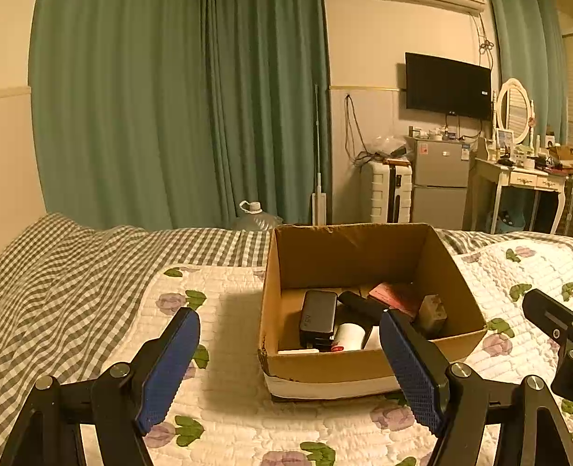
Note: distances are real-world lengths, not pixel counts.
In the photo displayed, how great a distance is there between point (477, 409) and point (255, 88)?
90.38 inches

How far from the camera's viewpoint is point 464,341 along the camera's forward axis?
216 mm

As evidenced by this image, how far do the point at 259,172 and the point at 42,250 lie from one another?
1848mm

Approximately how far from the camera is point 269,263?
0.307 m

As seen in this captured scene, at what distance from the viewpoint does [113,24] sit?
0.886m

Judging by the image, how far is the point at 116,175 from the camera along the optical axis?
1121mm

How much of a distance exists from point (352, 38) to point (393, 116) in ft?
2.205

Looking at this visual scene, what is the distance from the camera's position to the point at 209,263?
0.480 m

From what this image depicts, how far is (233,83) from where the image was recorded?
2012mm

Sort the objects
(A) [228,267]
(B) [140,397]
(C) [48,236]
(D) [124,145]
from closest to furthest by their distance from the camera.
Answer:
(B) [140,397], (A) [228,267], (C) [48,236], (D) [124,145]

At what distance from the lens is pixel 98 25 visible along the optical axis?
80.1 centimetres

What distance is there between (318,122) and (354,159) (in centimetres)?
39.6

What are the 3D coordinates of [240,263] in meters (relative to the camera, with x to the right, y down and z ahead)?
(-0.079, 0.052, 0.484)

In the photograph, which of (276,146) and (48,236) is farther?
(276,146)

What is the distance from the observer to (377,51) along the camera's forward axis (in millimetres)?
1743

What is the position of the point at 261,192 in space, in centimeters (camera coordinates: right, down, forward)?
(-20.4, -32.8, 230.7)

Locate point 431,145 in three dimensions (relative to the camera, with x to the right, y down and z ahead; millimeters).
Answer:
(908, -552, 1578)

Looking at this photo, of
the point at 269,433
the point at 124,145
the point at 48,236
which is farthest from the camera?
the point at 124,145

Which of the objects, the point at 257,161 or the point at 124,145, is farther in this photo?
the point at 257,161

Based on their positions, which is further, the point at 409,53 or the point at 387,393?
the point at 409,53

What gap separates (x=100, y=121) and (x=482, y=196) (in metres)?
2.446

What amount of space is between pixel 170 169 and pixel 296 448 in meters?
1.612

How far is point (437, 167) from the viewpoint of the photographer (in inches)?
63.66
